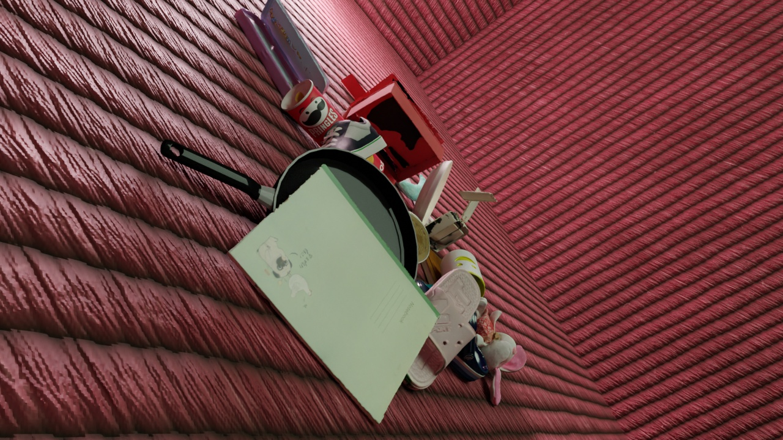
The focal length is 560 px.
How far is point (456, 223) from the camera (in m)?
1.26
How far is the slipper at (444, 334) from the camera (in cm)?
82.1
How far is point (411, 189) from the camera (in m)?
1.40
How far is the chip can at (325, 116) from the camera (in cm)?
102.4
